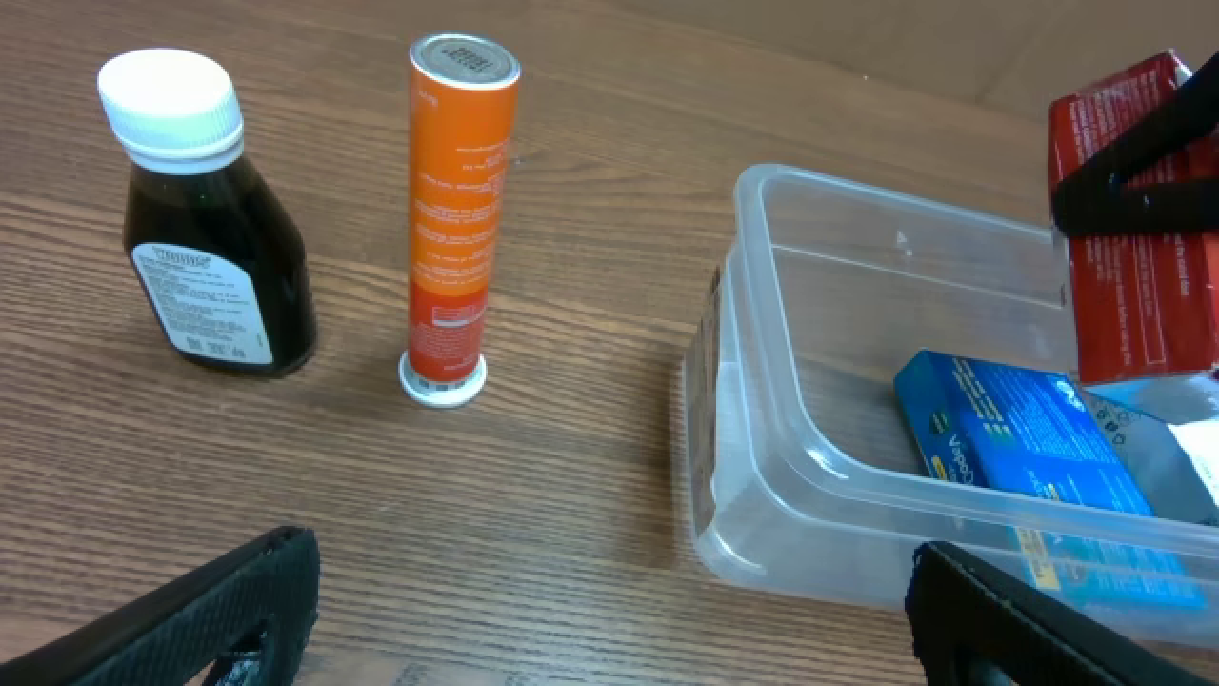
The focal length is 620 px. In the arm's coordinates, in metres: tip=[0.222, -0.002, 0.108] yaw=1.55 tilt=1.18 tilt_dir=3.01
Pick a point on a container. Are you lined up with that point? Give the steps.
Container: at (873, 275)
Where the gripper would land if lowered vertically: below the picture
Offset right in the picture ≈ 0.127 m
Offset up in the picture ≈ 0.154 m
Picture right, in the arm's axes = (cos(yaw), sin(yaw)) = (cos(1.55), sin(1.55)) = (0.021, 1.000)
Picture up, in the arm's axes = (-sin(yaw), cos(yaw)) = (-1.000, 0.021)
Move = offset right × picture right + offset up × picture up = 0.127 × (0.021, 1.000) + 0.154 × (-1.000, 0.021) = (-0.151, 0.130) m
Goal = tip + move = (0.222, -0.002) + (-0.151, 0.130) = (0.071, 0.128) m
Length of the move = √((-0.151)² + 0.130²) = 0.199 m
Lined up (within 0.02 m)? 0.199 ≥ 0.02, so no
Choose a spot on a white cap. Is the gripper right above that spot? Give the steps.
White cap: at (166, 92)
Where the gripper would land if lowered vertically: below the picture
Offset right in the picture ≈ -0.114 m
Offset up in the picture ≈ 0.114 m
Picture right, in the arm's axes = (cos(yaw), sin(yaw)) = (cos(1.55), sin(1.55)) = (0.021, 1.000)
Picture up, in the arm's axes = (-sin(yaw), cos(yaw)) = (-1.000, 0.021)
Move = offset right × picture right + offset up × picture up = -0.114 × (0.021, 1.000) + 0.114 × (-1.000, 0.021) = (-0.116, -0.112) m
Goal = tip + move = (0.222, -0.002) + (-0.116, -0.112) = (0.106, -0.114) m
Length of the move = √((-0.116)² + (-0.112)²) = 0.161 m
Lined up (within 0.02 m)? 0.161 ≥ 0.02, so no
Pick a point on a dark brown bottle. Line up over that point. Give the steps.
Dark brown bottle: at (214, 246)
Where the gripper would land if lowered vertically: below the picture
Offset right in the picture ≈ -0.108 m
Offset up in the picture ≈ 0.104 m
Picture right, in the arm's axes = (cos(yaw), sin(yaw)) = (cos(1.55), sin(1.55)) = (0.021, 1.000)
Picture up, in the arm's axes = (-sin(yaw), cos(yaw)) = (-1.000, 0.021)
Move = offset right × picture right + offset up × picture up = -0.108 × (0.021, 1.000) + 0.104 × (-1.000, 0.021) = (-0.106, -0.106) m
Goal = tip + move = (0.222, -0.002) + (-0.106, -0.106) = (0.116, -0.108) m
Length of the move = √((-0.106)² + (-0.106)²) = 0.150 m
Lined up before the move (within 0.02 m)? 0.150 ≥ 0.02, so no
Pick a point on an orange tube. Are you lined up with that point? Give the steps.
Orange tube: at (463, 69)
Where the gripper would land if lowered vertically: below the picture
Offset right in the picture ≈ -0.040 m
Offset up in the picture ≈ 0.112 m
Picture right, in the arm's axes = (cos(yaw), sin(yaw)) = (cos(1.55), sin(1.55)) = (0.021, 1.000)
Picture up, in the arm's axes = (-sin(yaw), cos(yaw)) = (-1.000, 0.021)
Move = offset right × picture right + offset up × picture up = -0.040 × (0.021, 1.000) + 0.112 × (-1.000, 0.021) = (-0.113, -0.038) m
Goal = tip + move = (0.222, -0.002) + (-0.113, -0.038) = (0.109, -0.040) m
Length of the move = √((-0.113)² + (-0.038)²) = 0.119 m
Lined up (within 0.02 m)? 0.119 ≥ 0.02, so no
